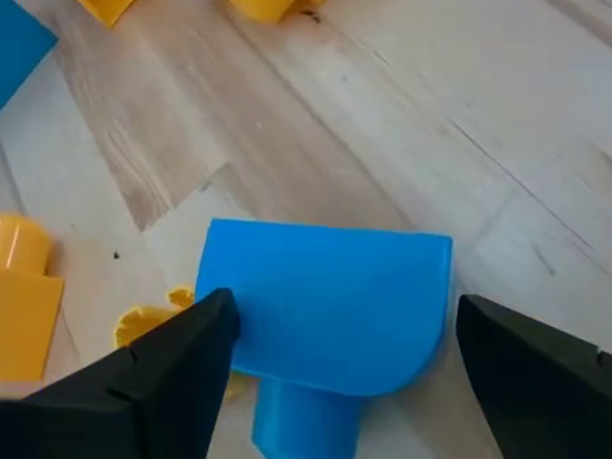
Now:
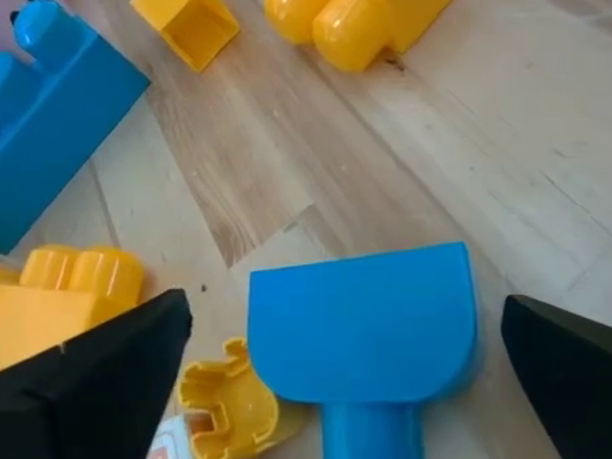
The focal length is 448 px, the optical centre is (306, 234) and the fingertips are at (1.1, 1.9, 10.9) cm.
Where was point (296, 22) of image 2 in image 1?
out of view
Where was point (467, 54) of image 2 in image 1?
[382, 3]
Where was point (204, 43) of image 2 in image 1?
out of view
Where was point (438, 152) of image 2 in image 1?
[354, 105]
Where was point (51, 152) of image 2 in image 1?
out of view
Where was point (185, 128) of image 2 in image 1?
[94, 85]
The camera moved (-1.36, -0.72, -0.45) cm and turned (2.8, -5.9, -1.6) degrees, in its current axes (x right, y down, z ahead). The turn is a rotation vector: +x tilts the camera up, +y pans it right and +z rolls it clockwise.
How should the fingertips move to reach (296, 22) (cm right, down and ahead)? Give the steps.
Match in image 1: out of view, so can't triangulate
Estimated depth ≈ 18.2 cm
Right of the camera = (x - centre x) × depth / focal length = (296 - 306) × 18.2 / 448 = -0.4 cm
Down from the camera = (y - centre y) × depth / focal length = (22 - 234) × 18.2 / 448 = -8.6 cm
From the fingertips = (right, down, depth) - fingertips = (-0.4, -8.6, 18.2) - (1.1, 1.9, 10.9) = (-1.5, -10.5, 7.3) cm
Between the fingers? no
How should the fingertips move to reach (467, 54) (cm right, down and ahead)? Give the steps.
Match in image 1: (382, 3)
Lens distortion: small
Without the rotation = (382, 3) rotated by (-2.8, 5.9, 1.6) degrees = (434, 28)
Shift in x = 434 - 467 = -33 px
Pixels from centre = 434 - 306 = 128 px
Depth = (focal length × move right - pixels from centre × move ahead) / shift = (448 × (-1.36) - 128 × (-0.45)) / (-33) = (-609.28 - (-57.6)) / (-33) = -551.68 / (-33) = 16.7 cm
Right of the camera = (x - centre x) × depth / focal length = (467 - 306) × 16.7 / 448 = 6.0 cm
Down from the camera = (y - centre y) × depth / focal length = (54 - 234) × 16.7 / 448 = -6.7 cm
From the fingertips = (right, down, depth) - fingertips = (6.0, -6.7, 16.7) - (1.1, 1.9, 10.9) = (4.9, -8.6, 5.8) cm
Between the fingers? no
